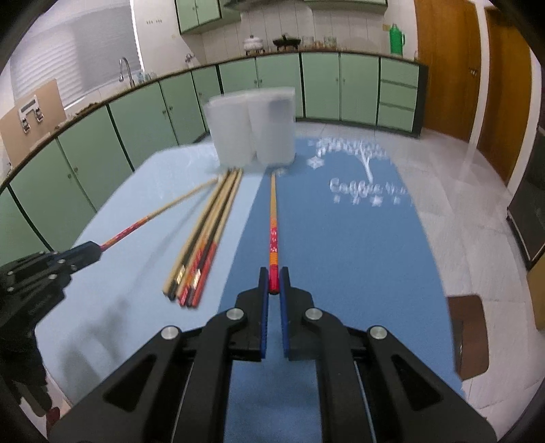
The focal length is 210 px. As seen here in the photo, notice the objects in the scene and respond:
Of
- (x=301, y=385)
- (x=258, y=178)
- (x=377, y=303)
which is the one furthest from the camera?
(x=258, y=178)

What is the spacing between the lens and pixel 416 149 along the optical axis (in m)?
1.430

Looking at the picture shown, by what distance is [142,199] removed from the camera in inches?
13.19

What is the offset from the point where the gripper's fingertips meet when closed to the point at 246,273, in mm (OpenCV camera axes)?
(-29, 15, 77)

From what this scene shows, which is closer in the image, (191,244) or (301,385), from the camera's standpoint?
(301,385)

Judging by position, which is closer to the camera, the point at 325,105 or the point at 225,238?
the point at 225,238

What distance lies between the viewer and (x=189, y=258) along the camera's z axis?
0.736ft

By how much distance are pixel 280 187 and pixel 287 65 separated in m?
1.941

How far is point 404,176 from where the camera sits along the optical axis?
3.805ft

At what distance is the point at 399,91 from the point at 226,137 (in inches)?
74.80

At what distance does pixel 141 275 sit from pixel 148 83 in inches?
65.71

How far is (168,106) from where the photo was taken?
139.2cm

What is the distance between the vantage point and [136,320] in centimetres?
17.2

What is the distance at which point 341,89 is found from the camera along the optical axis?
1.590 meters

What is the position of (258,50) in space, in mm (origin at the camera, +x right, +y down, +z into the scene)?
(-167, -1890, 1718)

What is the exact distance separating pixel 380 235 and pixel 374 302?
0.278 ft

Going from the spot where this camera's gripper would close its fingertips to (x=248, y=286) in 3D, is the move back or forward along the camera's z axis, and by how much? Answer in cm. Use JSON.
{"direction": "forward", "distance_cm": 6.7}

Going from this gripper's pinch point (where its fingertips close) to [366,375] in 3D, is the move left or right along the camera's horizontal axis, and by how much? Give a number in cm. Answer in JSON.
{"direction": "right", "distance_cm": 2.9}

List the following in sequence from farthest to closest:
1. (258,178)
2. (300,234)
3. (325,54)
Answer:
1. (325,54)
2. (258,178)
3. (300,234)

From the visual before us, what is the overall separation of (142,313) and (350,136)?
74.25 inches

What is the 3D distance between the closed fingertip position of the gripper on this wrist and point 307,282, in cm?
7.2

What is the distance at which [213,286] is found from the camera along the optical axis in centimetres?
19.8

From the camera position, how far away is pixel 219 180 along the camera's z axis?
0.338m

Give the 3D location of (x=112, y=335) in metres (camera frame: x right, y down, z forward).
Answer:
(-0.180, 0.126, 0.156)

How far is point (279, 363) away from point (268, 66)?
7.358 ft

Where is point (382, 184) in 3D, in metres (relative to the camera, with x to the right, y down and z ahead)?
(0.166, -0.058, 0.285)

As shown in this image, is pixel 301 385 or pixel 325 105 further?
pixel 325 105
